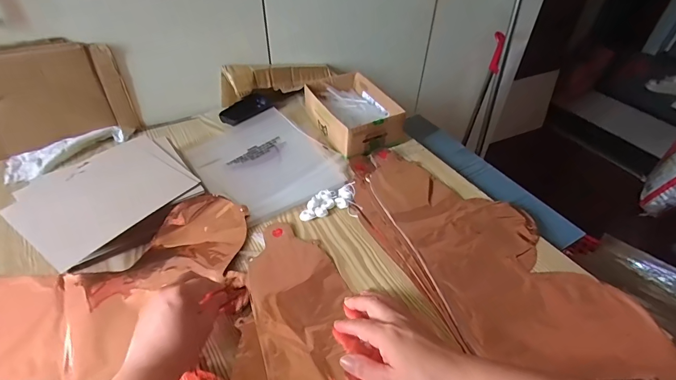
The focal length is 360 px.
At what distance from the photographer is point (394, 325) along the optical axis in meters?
0.358

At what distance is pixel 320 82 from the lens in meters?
0.743

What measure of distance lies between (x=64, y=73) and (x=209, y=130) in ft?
0.807

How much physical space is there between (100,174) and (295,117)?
1.289ft

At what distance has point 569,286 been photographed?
0.466 meters

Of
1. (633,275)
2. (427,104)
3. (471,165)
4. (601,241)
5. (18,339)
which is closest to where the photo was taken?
(18,339)

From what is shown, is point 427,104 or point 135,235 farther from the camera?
point 427,104

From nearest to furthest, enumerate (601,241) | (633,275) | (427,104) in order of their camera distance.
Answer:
1. (633,275)
2. (601,241)
3. (427,104)

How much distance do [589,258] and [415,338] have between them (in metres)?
0.685

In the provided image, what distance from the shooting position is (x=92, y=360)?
1.274 ft

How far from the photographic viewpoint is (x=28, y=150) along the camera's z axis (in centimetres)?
64.8

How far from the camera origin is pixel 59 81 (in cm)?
60.5

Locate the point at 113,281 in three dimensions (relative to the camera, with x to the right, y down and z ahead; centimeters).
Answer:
(-29.1, 11.8, 46.1)

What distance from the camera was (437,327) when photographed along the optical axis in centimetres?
42.3

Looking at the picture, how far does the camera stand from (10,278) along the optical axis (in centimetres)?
46.2

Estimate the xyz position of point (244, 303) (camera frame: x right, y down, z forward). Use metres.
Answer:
(-0.115, 0.139, 0.439)

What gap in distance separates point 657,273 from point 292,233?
0.807 metres

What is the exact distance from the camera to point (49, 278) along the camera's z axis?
461 millimetres

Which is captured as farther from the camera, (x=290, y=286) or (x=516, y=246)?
(x=516, y=246)

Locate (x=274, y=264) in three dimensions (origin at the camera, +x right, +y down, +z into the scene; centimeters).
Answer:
(-8.5, 10.0, 47.9)

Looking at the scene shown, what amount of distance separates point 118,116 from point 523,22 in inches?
46.84

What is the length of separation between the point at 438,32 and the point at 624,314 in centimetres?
113.0

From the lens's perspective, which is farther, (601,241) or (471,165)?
(601,241)
